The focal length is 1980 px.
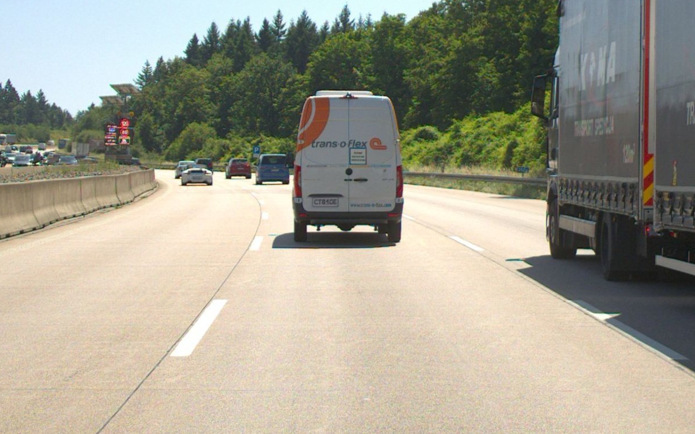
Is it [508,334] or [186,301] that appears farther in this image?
[186,301]

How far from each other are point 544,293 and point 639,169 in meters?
2.94

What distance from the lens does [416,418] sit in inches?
469

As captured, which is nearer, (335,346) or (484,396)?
(484,396)

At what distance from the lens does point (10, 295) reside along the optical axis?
874 inches

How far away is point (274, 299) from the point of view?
21761mm

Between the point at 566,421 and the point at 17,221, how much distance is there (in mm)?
27199

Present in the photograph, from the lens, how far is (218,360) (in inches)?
604

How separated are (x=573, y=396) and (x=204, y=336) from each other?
15.9 feet

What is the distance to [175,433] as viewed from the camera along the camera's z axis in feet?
36.8

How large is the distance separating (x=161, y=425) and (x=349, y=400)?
1682 mm

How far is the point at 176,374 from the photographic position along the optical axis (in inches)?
560

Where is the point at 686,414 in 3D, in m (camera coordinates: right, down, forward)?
(2.08, 1.20, 12.13)

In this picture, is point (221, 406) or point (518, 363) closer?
point (221, 406)

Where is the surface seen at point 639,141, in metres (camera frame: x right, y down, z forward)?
(3.05, -0.78, 20.55)

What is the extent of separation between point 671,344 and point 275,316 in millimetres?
4451

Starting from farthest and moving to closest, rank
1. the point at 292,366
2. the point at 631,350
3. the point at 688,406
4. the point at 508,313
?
the point at 508,313 > the point at 631,350 > the point at 292,366 > the point at 688,406

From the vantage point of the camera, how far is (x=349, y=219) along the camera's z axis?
33.2 metres

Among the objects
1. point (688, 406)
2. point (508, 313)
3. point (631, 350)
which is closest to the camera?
point (688, 406)

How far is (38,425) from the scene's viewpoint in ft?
37.7

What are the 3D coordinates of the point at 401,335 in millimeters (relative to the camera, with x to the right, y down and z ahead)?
(477, 1043, 17495)

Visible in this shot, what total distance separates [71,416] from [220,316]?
7.64m

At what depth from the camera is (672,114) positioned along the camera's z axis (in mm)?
20336
